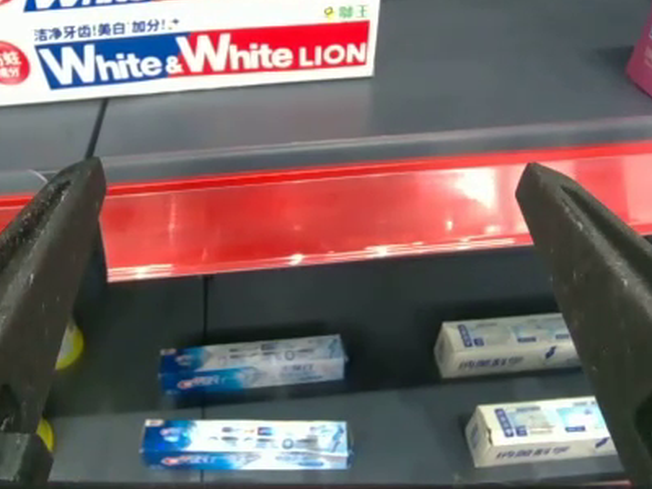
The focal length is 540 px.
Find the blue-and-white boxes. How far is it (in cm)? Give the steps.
Position in the image: (248, 369)
Edge pixels: (159, 373), (344, 357)
Span in the image = √((344 - 159)² + (373 - 357)²) = 186 px
Real span ≈ 20.5 cm
Distance = focal length × real span / span in the image = 540 × 20.5 / 186 = 59.5 cm
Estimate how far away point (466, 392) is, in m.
0.596
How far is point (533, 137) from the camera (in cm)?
22.3
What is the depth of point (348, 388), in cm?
60.2
